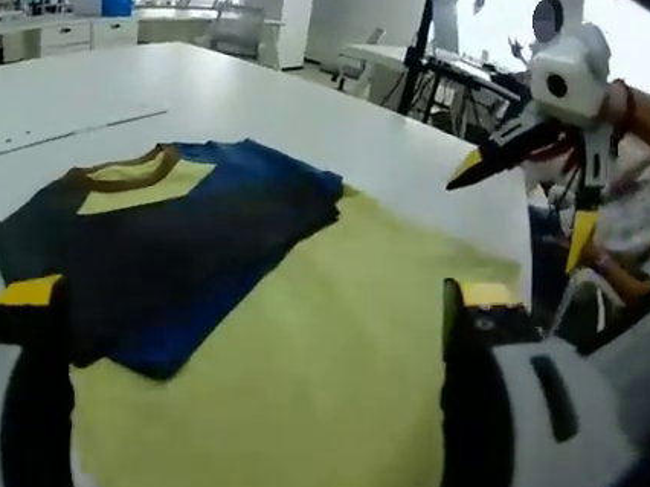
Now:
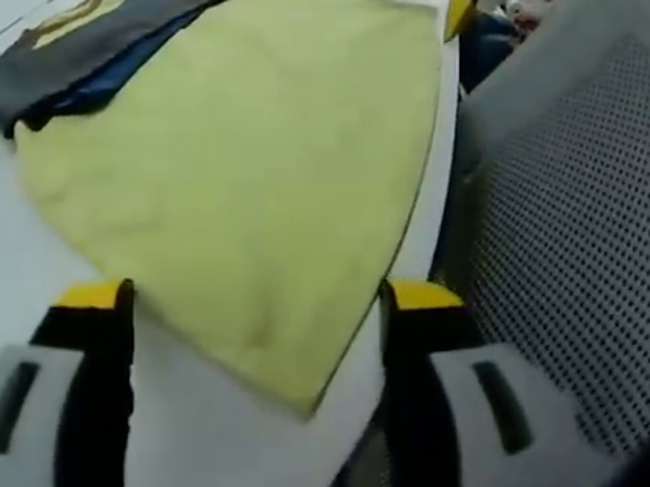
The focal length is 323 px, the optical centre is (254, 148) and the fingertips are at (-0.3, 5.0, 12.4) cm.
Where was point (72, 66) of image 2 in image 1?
[129, 285]
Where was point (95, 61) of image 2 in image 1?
[159, 292]
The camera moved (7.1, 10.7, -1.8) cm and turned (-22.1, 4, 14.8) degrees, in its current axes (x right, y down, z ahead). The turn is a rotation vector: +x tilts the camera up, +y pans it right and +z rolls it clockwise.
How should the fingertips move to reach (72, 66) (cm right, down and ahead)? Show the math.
Match in image 1: (129, 285)
Lens distortion: too large to triangulate
Depth by eye ≈ 23.9 cm
Right of the camera ≈ -15.6 cm
Down from the camera ≈ -7.0 cm
From the fingertips = (right, down, depth) − fingertips = (-15.6, -7.0, 23.9) − (-0.3, 5.0, 12.4) = (-15.3, -12.0, 11.5) cm
Would closing now pinch that exact spot? no
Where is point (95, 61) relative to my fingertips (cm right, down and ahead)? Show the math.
Match in image 1: (159, 292)
Lens distortion: too large to triangulate
Depth by eye ≈ 24.0 cm
Right of the camera ≈ -13.3 cm
Down from the camera ≈ -7.2 cm
From the fingertips = (right, down, depth) − fingertips = (-13.3, -7.2, 24.0) − (-0.3, 5.0, 12.4) = (-13.0, -12.2, 11.6) cm
Would closing now pinch that exact spot? no
